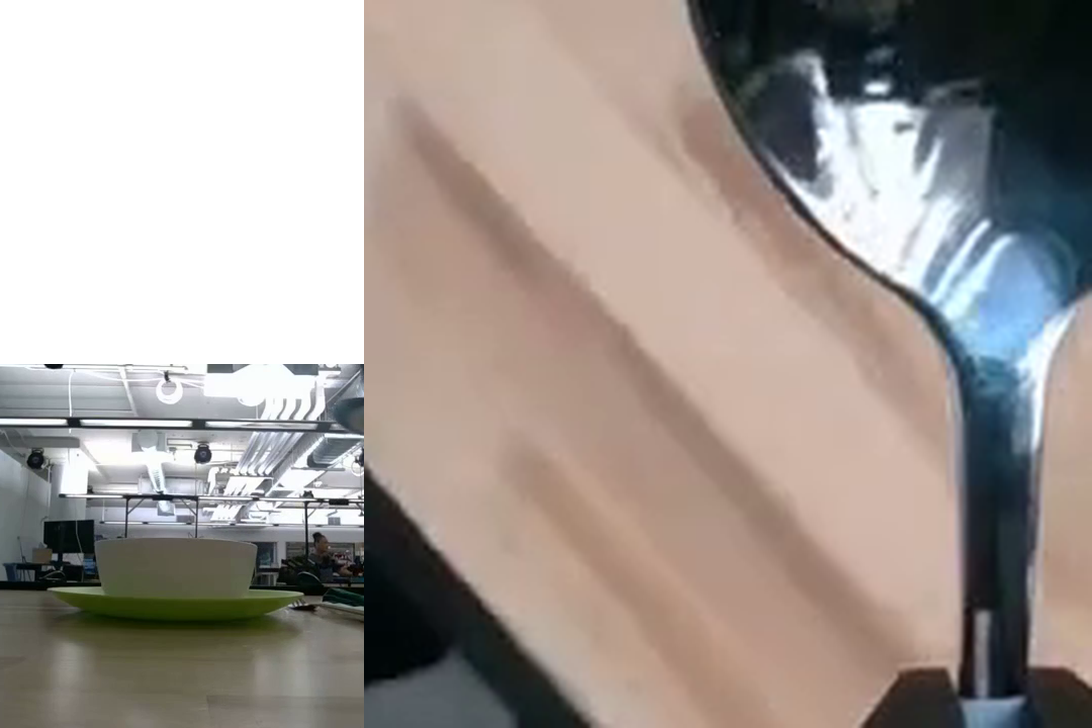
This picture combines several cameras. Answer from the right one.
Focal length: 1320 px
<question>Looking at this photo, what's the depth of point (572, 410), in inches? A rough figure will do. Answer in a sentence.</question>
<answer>Point (572, 410) sits about 13 in away.</answer>
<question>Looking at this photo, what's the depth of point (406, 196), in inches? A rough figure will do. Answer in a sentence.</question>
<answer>Point (406, 196) sits about 13 in away.</answer>
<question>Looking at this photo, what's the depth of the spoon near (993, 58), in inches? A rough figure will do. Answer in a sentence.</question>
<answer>The spoon near (993, 58) sits about 4 in away.</answer>
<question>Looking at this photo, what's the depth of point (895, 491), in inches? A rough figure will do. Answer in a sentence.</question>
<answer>Point (895, 491) sits about 11 in away.</answer>
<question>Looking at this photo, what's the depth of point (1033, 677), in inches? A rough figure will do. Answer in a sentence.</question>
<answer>Point (1033, 677) sits about 4 in away.</answer>
